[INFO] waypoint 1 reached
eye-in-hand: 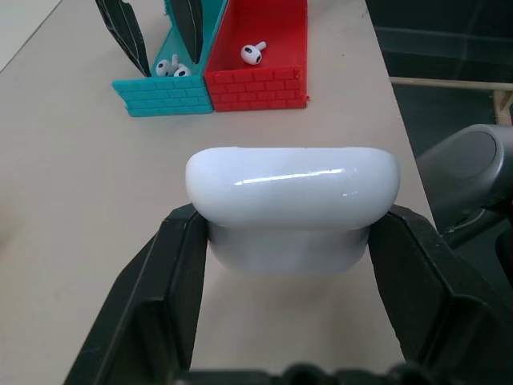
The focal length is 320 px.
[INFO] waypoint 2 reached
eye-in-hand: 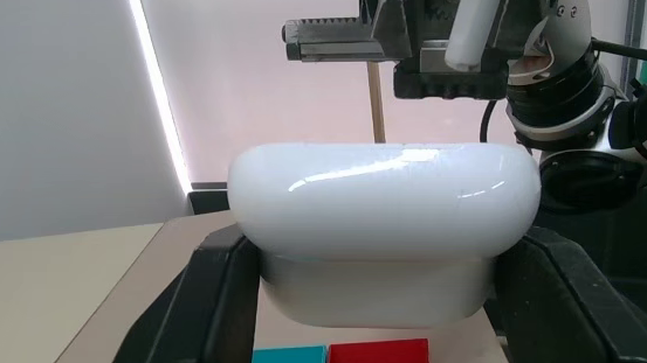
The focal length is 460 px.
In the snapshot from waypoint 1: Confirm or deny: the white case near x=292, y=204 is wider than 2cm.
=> yes
